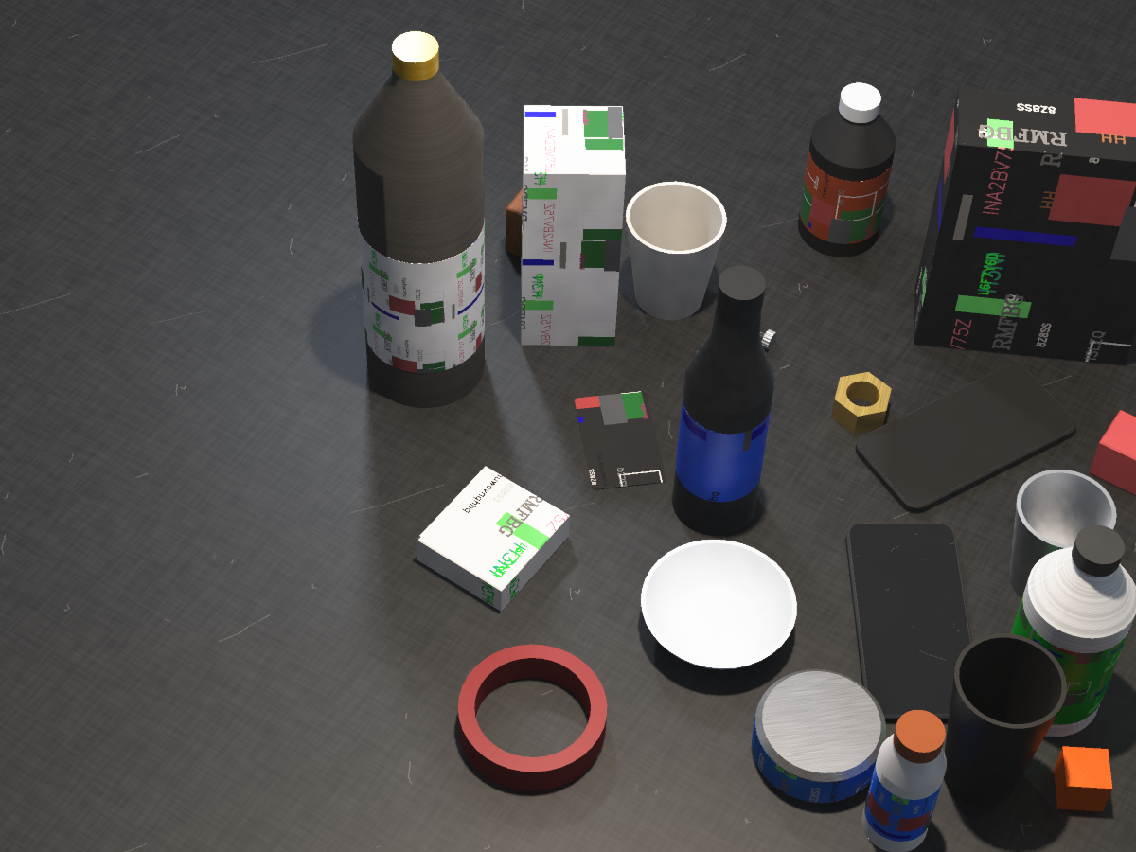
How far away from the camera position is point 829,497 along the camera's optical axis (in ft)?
5.294

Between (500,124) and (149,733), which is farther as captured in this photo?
(500,124)

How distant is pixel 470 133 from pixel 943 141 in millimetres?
523

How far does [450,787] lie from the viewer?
4.777ft

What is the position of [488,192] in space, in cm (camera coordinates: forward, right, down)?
(179.8, -6.3, -18.7)

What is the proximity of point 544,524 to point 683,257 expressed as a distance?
0.234 metres

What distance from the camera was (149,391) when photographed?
65.31 inches

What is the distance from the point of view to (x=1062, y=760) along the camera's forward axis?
1.451m

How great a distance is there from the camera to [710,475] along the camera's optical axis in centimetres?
153.7

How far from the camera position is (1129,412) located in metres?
1.671

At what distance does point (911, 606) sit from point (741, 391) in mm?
204

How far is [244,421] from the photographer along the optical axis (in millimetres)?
1643

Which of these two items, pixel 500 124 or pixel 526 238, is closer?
pixel 526 238

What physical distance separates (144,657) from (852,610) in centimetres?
48.4

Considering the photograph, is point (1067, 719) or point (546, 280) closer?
point (1067, 719)

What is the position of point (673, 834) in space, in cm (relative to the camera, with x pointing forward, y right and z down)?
(143.9, 6.8, 26.2)

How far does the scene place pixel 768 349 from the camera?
1697 mm
